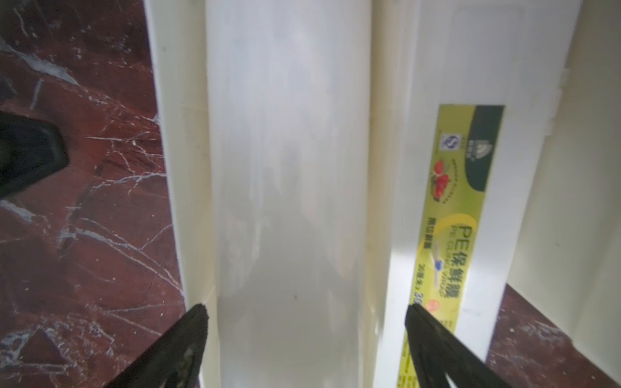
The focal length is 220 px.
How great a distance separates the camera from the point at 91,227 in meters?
0.162

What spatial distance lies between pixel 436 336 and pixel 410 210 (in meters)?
0.052

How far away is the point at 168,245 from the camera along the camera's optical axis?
16.3 cm

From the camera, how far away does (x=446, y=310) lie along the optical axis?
0.124m

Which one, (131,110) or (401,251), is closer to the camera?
(401,251)

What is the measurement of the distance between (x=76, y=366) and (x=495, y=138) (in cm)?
35.4

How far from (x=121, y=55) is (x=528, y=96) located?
0.217 meters

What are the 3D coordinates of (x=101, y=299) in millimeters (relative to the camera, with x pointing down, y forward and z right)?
(82, 178, -166)

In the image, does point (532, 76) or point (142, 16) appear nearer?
point (532, 76)

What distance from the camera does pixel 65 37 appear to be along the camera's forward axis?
0.434ft

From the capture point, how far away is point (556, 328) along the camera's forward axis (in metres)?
0.166

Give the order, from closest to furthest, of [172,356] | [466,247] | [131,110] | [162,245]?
[172,356]
[466,247]
[131,110]
[162,245]

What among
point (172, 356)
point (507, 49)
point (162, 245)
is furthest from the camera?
point (162, 245)

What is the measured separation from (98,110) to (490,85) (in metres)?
0.220

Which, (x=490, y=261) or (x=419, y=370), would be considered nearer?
(x=419, y=370)

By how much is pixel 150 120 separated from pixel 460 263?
7.93 inches

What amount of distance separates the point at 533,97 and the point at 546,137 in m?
0.022

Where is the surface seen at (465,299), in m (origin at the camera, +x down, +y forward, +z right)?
(0.057, 0.122, 0.090)

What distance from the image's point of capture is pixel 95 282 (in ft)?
0.571

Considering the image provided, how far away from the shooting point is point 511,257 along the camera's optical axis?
115 millimetres

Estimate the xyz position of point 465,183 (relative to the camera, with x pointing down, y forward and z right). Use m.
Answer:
(-0.004, 0.105, 0.077)

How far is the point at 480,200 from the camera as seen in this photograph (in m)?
0.107

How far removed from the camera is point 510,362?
0.176 meters
